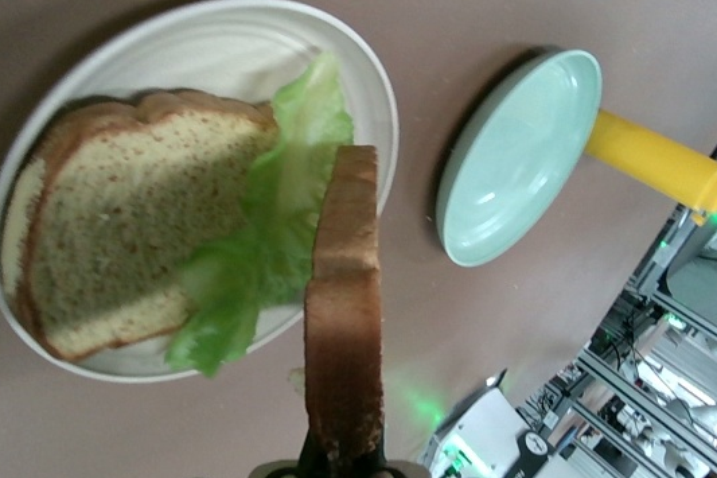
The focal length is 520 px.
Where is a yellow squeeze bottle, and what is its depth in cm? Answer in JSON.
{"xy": [696, 181], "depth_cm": 47.1}
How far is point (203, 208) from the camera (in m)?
0.222
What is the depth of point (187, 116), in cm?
19.7
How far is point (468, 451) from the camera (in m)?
0.835
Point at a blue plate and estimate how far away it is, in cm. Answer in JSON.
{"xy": [519, 147], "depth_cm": 45.6}
